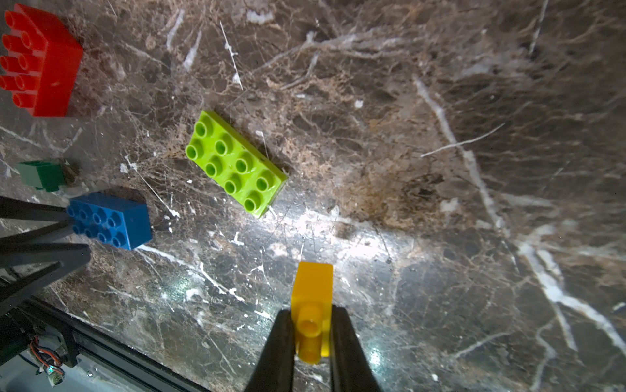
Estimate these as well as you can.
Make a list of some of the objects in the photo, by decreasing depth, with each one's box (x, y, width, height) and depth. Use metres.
blue toy block: [66, 193, 86, 57]; 0.171 m
lime green toy block: [186, 111, 101, 107]; 0.136 m

